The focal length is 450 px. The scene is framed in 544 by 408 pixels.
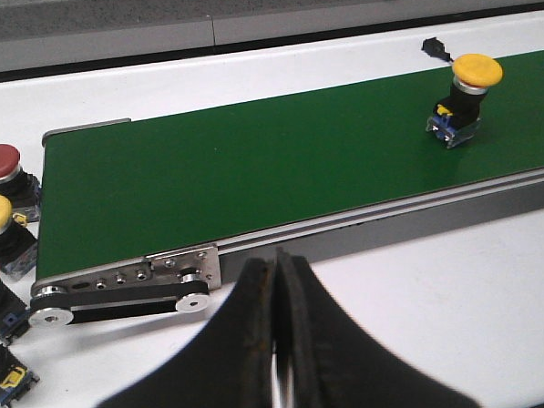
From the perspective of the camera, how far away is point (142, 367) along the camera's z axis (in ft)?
1.151

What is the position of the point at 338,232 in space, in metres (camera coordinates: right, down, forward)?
(0.056, 0.024, 0.376)

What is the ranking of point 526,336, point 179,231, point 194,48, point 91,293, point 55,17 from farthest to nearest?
point 194,48
point 55,17
point 526,336
point 179,231
point 91,293

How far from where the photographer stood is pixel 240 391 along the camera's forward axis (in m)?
0.062

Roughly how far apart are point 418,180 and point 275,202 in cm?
12.2

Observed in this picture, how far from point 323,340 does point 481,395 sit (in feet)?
1.066

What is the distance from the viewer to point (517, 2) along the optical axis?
2.144 feet

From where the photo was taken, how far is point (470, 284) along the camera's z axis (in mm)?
396

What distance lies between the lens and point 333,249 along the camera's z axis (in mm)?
398

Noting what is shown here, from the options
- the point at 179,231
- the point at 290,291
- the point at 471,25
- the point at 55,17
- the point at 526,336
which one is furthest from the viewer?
the point at 471,25

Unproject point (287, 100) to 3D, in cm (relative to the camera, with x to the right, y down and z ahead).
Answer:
(1.5, -10.2, 43.5)

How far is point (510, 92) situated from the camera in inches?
17.40

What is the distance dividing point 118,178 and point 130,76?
238 mm

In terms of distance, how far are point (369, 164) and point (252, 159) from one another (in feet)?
0.332

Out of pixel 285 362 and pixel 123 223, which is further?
pixel 123 223

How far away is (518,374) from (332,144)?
23.4 cm

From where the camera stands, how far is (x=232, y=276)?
38.6 centimetres

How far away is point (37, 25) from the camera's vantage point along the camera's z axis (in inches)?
19.98

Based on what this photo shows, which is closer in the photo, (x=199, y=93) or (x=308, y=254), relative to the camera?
(x=308, y=254)

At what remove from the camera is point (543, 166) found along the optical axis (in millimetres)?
385

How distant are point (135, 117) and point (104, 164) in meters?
0.150

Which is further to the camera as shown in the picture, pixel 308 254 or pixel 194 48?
pixel 194 48

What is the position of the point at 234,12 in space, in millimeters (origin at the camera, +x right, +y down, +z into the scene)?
(-46, -238, 547)
